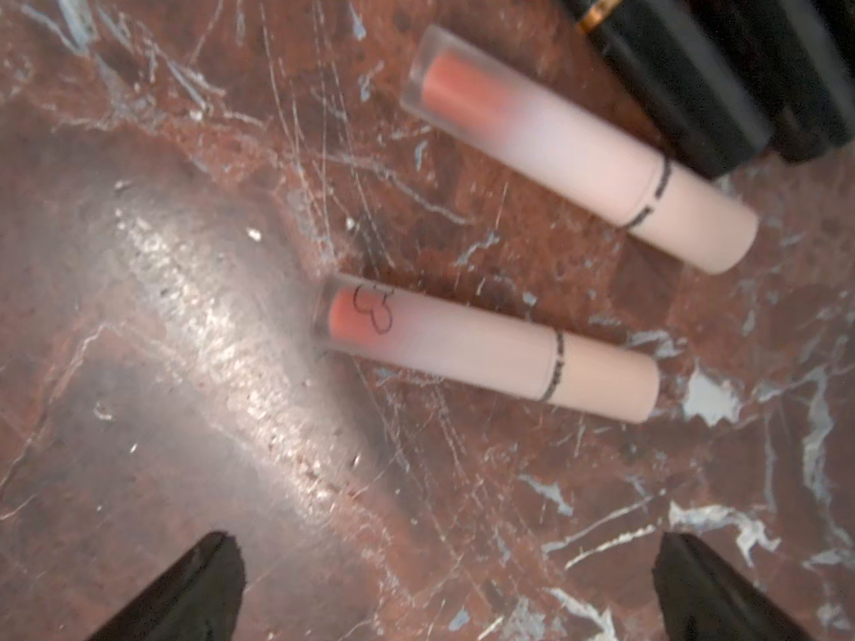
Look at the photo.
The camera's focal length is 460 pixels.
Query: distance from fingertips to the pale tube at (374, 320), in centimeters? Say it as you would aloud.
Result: Five centimetres
